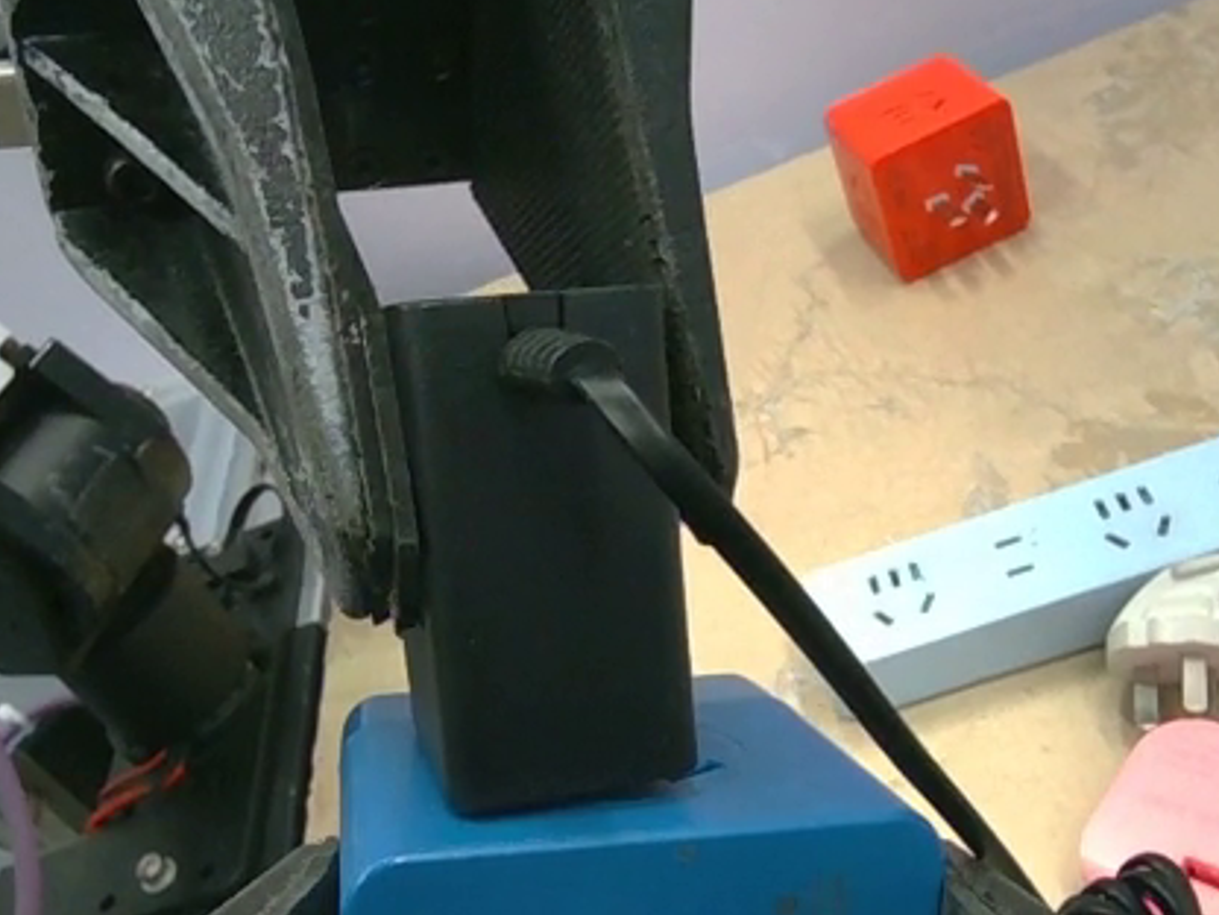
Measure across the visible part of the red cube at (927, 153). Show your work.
Real span ≈ 7.7 cm
Endpoints: (893, 78), (973, 251)
Span in the image = √((973 − 893)² + (251 − 78)²) = 191 px
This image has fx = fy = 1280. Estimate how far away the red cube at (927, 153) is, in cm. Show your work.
Depth = focal length × real span ÷ span in the image = 1280 × 7.7 ÷ 191 = 51.6 cm
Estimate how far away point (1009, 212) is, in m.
0.522
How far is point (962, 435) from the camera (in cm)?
46.1
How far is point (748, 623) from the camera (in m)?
0.436
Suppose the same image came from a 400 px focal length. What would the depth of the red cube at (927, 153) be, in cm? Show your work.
Depth = focal length × real span ÷ span in the image = 400 × 7.7 ÷ 191 = 16.1 cm
